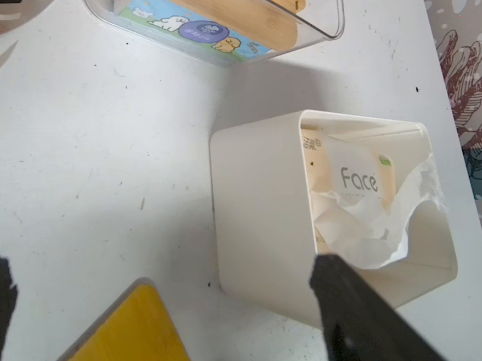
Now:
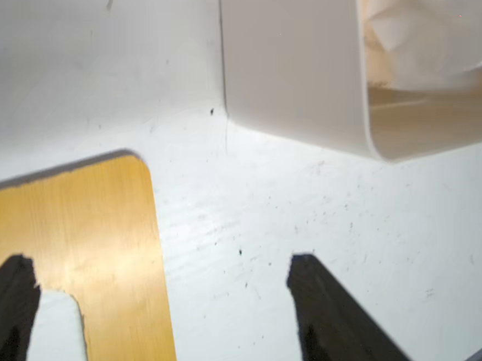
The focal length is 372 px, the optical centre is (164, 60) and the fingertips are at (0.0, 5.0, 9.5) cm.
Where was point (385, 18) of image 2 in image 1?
[325, 221]
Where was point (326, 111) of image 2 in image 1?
[288, 291]
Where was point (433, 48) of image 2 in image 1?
[354, 246]
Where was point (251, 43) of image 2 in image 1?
[238, 234]
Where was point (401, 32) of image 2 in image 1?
[335, 232]
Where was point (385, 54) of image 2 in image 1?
[327, 245]
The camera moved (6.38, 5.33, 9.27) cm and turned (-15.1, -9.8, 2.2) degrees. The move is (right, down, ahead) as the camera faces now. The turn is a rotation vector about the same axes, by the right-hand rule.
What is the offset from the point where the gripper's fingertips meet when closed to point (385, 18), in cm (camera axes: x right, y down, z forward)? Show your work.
Match in image 1: (325, 221)
Lens distortion: small, but non-square pixels can throw off triangulation
Estimated depth ≈ 17.4 cm
Right of the camera ≈ 10.4 cm
Down from the camera ≈ -1.8 cm
From the fingertips = (right, down, depth) − fingertips = (10.4, -1.8, 17.4) − (0.0, 5.0, 9.5) = (10.4, -6.8, 7.9) cm
Is that point where the fingertips would close? no
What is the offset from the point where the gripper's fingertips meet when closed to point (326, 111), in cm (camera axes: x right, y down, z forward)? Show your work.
Match in image 1: (288, 291)
Lens distortion: small, but non-square pixels can throw off triangulation
Estimated depth ≈ 15.1 cm
Right of the camera = (x − centre x) × depth ÷ focal length = (326 − 164) × 15.1 ÷ 372 = 6.6 cm
Down from the camera = (y − centre y) × depth ÷ focal length = (111 − 60) × 15.1 ÷ 372 = 2.1 cm
From the fingertips = (right, down, depth) − fingertips = (6.6, 2.1, 15.1) − (0.0, 5.0, 9.5) = (6.6, -2.9, 5.6) cm
Is that point where the fingertips would close? no
